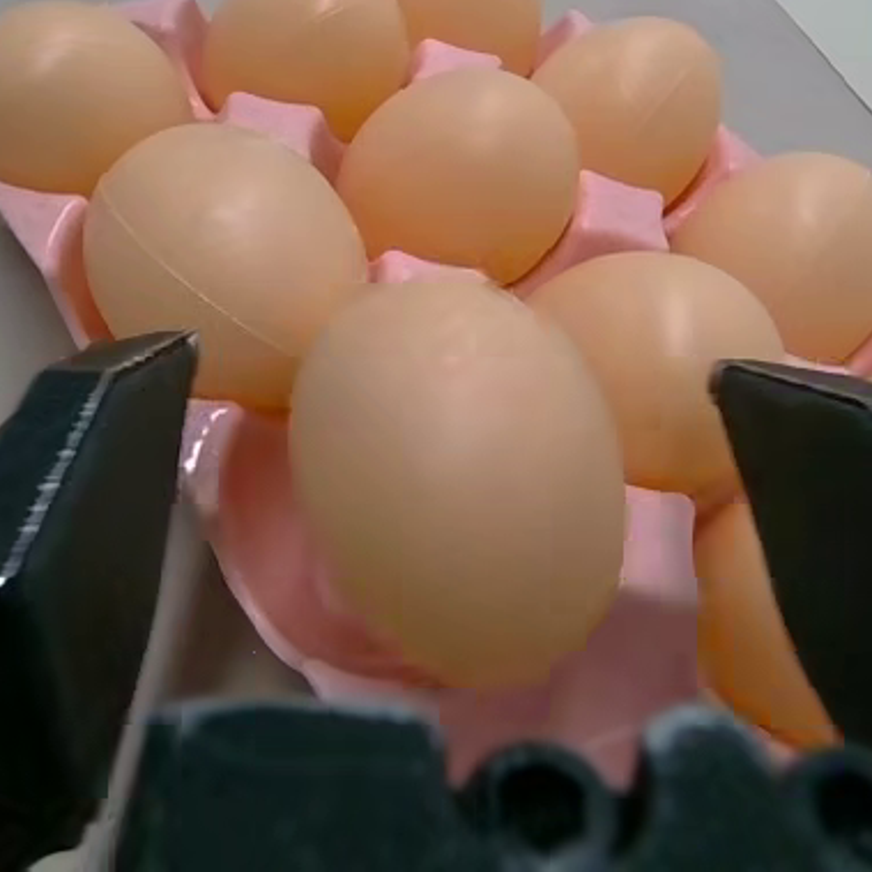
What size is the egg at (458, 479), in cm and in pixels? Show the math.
Real size ~ 4.2 cm
Opposite edges: (430, 281), (488, 687)
Apparent size = sqrt((488 - 430)**2 + (687 - 281)**2) = 410 px
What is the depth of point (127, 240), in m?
0.112
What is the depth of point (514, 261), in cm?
13.8
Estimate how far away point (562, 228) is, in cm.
13.8
